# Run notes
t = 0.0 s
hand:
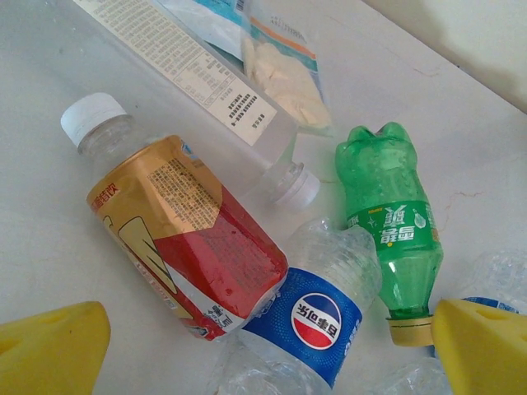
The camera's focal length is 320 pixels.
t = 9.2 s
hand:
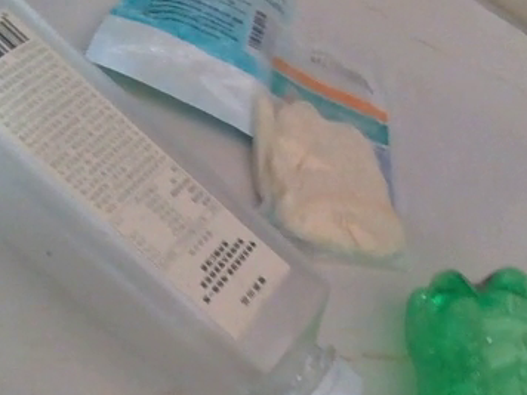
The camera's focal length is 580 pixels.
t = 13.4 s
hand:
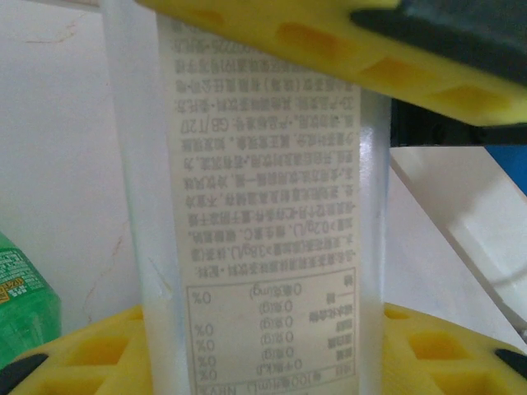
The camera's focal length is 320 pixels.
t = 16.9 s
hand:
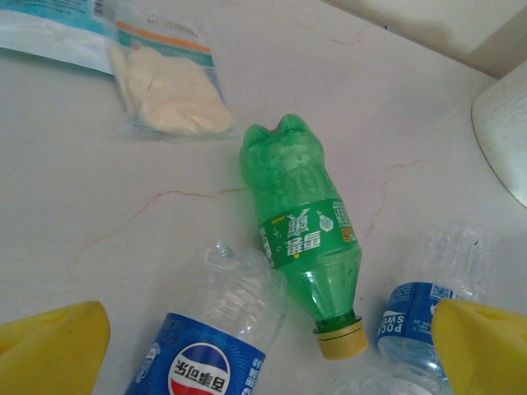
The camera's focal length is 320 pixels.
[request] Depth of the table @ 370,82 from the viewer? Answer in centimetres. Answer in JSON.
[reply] {"result_cm": 38.8}
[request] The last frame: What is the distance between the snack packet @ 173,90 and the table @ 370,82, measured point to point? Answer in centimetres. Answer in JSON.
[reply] {"result_cm": 25.2}
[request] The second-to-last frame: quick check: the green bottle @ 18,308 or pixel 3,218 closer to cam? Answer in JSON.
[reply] {"result": "green bottle @ 18,308"}
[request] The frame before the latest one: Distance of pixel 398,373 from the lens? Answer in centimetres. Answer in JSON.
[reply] {"result_cm": 6.2}
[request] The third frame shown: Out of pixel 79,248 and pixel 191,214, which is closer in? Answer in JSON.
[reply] {"result": "pixel 191,214"}
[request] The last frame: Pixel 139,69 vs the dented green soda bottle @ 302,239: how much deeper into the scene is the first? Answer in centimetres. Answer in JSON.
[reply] {"result_cm": 4.3}
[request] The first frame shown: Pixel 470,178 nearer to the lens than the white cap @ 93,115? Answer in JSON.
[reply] {"result": false}
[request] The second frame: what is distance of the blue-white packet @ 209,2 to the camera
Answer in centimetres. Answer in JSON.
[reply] {"result_cm": 28.8}
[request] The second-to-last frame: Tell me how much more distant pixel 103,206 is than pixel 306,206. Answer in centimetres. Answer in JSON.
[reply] {"result_cm": 21.5}
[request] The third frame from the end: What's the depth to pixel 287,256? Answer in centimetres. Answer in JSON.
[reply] {"result_cm": 19.8}
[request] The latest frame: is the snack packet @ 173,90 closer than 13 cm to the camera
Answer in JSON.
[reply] {"result": false}
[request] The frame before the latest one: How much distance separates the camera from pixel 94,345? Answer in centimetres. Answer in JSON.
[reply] {"result_cm": 7.1}
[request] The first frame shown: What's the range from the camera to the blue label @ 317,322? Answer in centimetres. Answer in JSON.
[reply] {"result_cm": 15.8}
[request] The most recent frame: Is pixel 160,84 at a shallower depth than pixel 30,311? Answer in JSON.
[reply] {"result": false}
